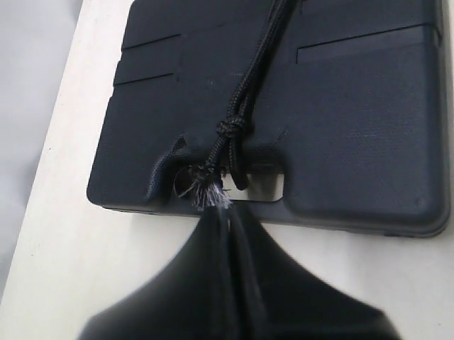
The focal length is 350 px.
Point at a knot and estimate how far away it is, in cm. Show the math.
Position in the image: (230, 127)
Edge pixels: (218, 133), (246, 121)
Apparent span = sqrt((246 - 218)^2 + (133 - 121)^2) = 30 px
True span ≈ 2.0 cm
Distance from the camera = focal length * true span / apparent span = 350 * 2.0 / 30 = 23.3 cm
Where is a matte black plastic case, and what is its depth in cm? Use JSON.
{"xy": [350, 115], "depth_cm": 19.9}
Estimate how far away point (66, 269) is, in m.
0.394
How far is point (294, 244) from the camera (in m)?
0.250
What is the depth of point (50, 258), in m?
0.417
